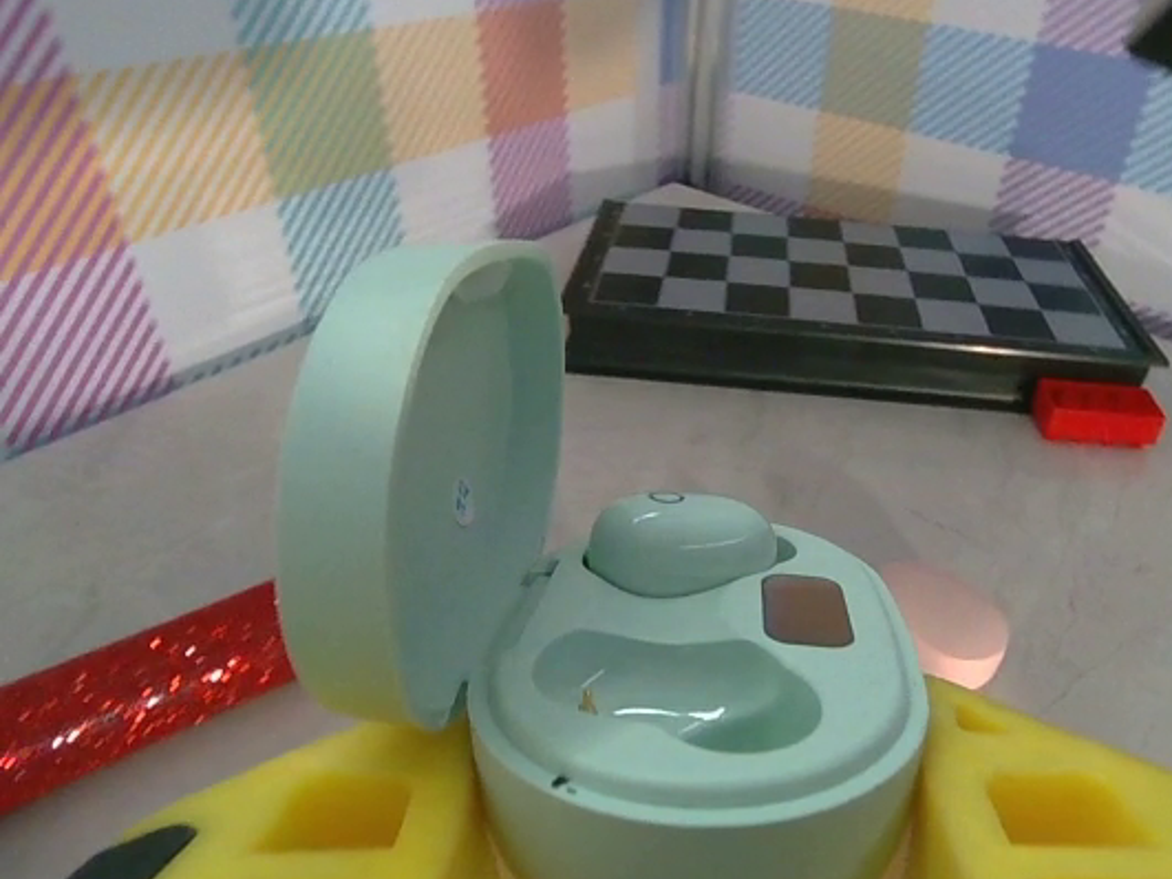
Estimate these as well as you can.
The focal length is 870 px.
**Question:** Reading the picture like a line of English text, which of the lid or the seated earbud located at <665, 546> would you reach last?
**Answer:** the seated earbud

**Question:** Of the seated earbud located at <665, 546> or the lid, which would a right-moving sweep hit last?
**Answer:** the seated earbud

